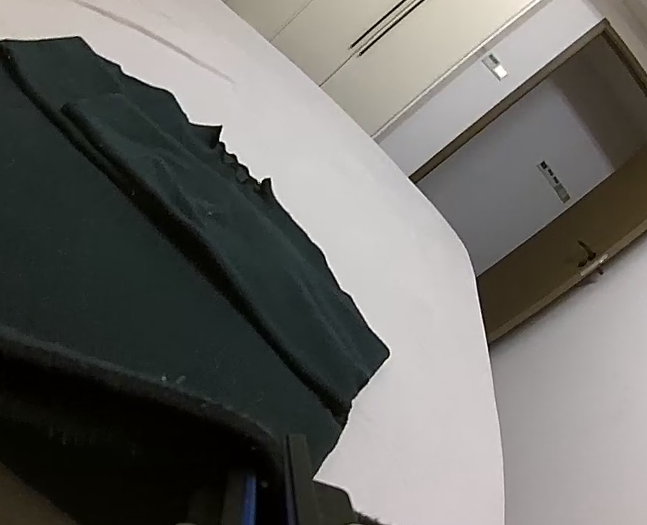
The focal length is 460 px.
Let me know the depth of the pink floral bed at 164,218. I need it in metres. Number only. Not in view
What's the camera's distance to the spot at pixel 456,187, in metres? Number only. 3.26
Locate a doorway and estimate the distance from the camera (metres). 558,164, 3.11m
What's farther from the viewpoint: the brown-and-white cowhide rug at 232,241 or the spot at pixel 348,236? Not visible
